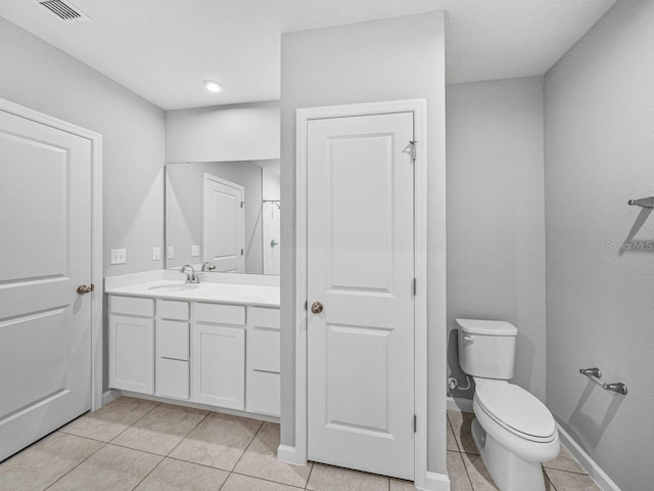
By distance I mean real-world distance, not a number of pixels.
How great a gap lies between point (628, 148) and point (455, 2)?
43.8 inches

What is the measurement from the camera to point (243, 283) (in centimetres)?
268

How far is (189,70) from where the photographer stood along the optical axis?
7.33ft

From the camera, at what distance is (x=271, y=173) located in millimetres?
2629

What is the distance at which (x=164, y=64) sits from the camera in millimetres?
2170

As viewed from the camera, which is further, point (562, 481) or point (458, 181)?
point (458, 181)

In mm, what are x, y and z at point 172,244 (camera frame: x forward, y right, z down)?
(2896, -1468, -5)

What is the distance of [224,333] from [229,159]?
155 centimetres

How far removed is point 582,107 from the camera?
1799mm

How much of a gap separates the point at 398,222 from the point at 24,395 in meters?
2.43

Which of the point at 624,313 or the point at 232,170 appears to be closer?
the point at 624,313

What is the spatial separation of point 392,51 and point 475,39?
620 mm

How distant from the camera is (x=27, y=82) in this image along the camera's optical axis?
6.03 feet

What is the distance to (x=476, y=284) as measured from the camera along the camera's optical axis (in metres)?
2.33

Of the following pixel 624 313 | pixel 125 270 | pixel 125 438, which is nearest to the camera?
pixel 624 313

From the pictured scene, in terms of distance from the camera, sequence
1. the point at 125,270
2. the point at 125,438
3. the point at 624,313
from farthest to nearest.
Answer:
1. the point at 125,270
2. the point at 125,438
3. the point at 624,313

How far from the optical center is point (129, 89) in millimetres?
2535

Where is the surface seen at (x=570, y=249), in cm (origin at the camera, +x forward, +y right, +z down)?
(191, 153, 2)

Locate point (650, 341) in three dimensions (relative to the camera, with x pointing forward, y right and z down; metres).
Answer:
(1.36, 1.44, 0.43)

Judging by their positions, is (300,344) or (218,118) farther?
(218,118)

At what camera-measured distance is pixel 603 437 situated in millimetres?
1611

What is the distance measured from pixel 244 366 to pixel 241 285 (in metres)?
0.78

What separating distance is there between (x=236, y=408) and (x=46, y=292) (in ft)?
4.72
